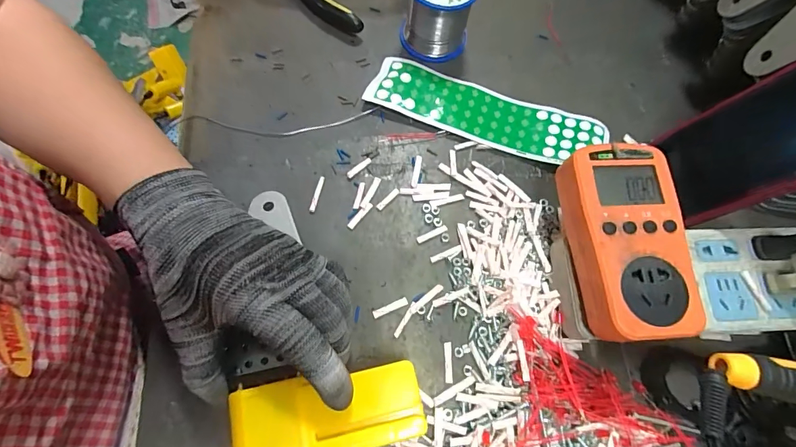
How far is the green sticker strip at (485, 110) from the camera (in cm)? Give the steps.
Edge pixels: (379, 68), (608, 141)
True span ≈ 21.9 cm
Apparent span = sqrt((608 - 379)^2 + (141 - 68)^2) = 240 px
Focal length ≈ 390 px
Depth = focal length * true span / apparent span = 390 * 21.9 / 240 = 35.6 cm
